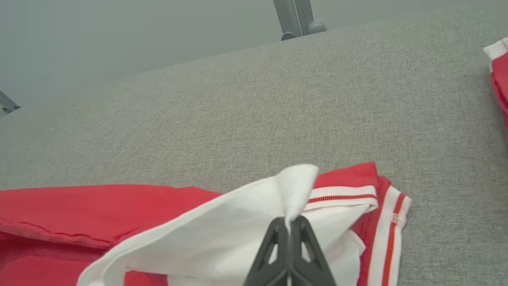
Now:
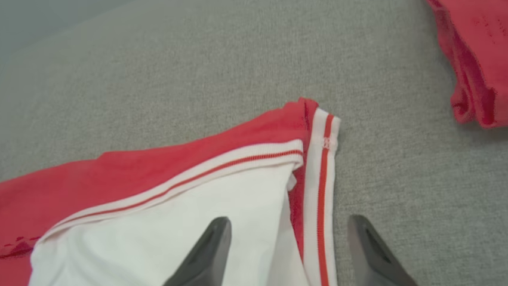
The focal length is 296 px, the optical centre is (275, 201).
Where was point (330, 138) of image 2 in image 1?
[399, 214]
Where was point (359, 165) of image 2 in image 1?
[424, 243]
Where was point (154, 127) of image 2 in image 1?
[233, 175]
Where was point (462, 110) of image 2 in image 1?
out of view
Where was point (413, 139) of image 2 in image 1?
[478, 227]
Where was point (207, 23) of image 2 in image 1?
[288, 89]
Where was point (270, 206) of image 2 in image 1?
[342, 271]
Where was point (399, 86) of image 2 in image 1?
[466, 175]
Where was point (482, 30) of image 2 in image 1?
out of view
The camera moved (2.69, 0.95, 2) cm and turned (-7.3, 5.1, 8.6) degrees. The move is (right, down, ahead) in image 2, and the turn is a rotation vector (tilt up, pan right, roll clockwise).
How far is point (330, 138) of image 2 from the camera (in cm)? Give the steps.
In image 1: (399, 214)
Lens distortion: small
With the camera's turn undone = (399, 214) rotated by (7.3, -5.1, -8.6) degrees = (368, 160)
Parallax in x = 368 - 330 = 38 px
Pixels from centre = 368 - 275 = 93 px
Depth = (focal length * move right - pixels from centre * move ahead) / parallax = (296 * 2.69 - 93 * 2) / 38 = (796.24 - 186) / 38 = 610.24 / 38 = 16.1 cm
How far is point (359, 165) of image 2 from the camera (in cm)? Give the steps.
In image 1: (424, 243)
Lens distortion: small
With the camera's turn undone = (424, 243) rotated by (7.3, -5.1, -8.6) degrees = (393, 184)
Parallax in x = 393 - 359 = 34 px
Pixels from centre = 393 - 275 = 118 px
Depth = (focal length * move right - pixels from centre * move ahead) / parallax = (296 * 2.69 - 118 * 2) / 34 = (796.24 - 236) / 34 = 560.24 / 34 = 16.5 cm
